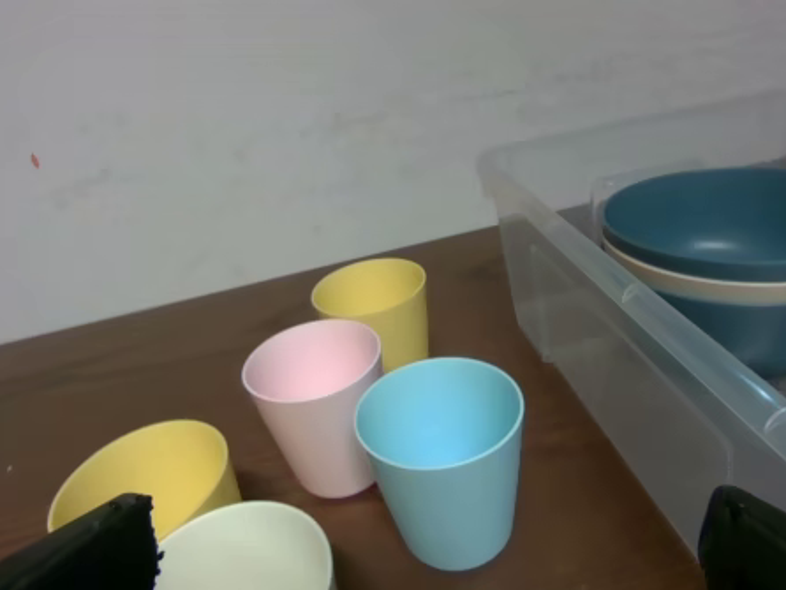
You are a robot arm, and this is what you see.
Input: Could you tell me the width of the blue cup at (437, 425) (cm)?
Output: Roughly 6.4 cm.
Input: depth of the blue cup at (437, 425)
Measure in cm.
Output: Roughly 29.9 cm.
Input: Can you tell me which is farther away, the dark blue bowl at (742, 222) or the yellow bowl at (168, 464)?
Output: The dark blue bowl.
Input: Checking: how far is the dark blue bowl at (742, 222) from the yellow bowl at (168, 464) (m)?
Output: Roughly 0.400 m.
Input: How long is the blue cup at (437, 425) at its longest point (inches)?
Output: Roughly 3.9 in.
